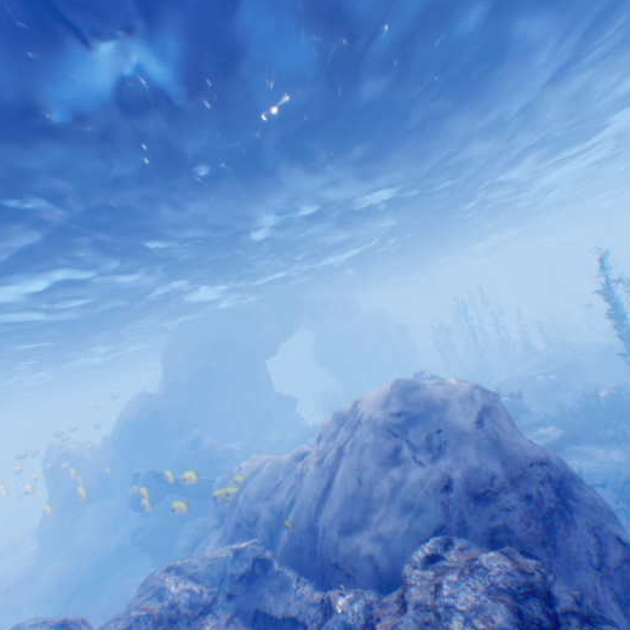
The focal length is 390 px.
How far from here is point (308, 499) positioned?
8534 millimetres

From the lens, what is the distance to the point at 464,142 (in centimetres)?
1535

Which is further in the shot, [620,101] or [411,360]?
[411,360]

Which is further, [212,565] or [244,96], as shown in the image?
[244,96]

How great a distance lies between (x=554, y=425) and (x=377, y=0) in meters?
14.6

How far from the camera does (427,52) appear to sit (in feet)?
31.5

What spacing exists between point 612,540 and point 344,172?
12318 millimetres

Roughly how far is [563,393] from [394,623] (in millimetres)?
22742

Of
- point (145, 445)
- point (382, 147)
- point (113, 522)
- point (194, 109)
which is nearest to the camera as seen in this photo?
point (194, 109)

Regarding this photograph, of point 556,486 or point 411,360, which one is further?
point 411,360

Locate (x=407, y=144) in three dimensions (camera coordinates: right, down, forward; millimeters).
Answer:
(3142, -5812, 13854)

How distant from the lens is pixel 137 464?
81.4 feet

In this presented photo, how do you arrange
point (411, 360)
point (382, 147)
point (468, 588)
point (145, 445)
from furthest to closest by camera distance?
point (411, 360) > point (145, 445) > point (382, 147) > point (468, 588)

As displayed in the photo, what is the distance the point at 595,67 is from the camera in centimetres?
1329

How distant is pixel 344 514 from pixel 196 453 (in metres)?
16.5

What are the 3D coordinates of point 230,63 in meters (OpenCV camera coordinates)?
(-1.67, -4.89, 7.76)

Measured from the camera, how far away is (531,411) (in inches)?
837

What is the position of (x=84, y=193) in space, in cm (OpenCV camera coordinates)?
(-603, -314, 993)

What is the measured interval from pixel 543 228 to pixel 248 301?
36120mm

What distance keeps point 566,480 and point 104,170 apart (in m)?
11.7

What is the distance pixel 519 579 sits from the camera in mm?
4292

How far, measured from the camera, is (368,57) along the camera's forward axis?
9.03 metres

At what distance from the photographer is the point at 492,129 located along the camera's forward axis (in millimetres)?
15071
